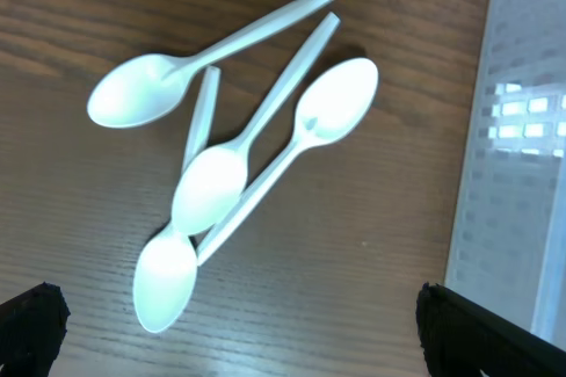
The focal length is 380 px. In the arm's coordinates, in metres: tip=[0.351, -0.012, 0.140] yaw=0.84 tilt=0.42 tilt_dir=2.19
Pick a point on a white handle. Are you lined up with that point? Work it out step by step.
White handle: at (223, 230)
Going straight down, the gripper lands at: (212, 217)
Error right in the picture ≈ 0.008 m
Error up in the picture ≈ -0.010 m
Picture right, in the arm's axes = (cos(yaw), sin(yaw)) = (cos(0.84), sin(0.84)) = (0.667, 0.745)
Picture up, in the arm's axes = (-sin(yaw), cos(yaw)) = (-0.745, 0.667)
Move = error right × picture right + error up × picture up = 0.008 × (0.667, 0.745) + (-0.010) × (-0.745, 0.667) = (0.013, -0.001) m
New position = tip + move = (0.351, -0.012) + (0.013, -0.001) = (0.364, -0.013) m
Distance to move = √(0.013² + (-0.001)²) = 0.013 m
Lined up (within 0.02 m)? 0.013 < 0.02, so yes
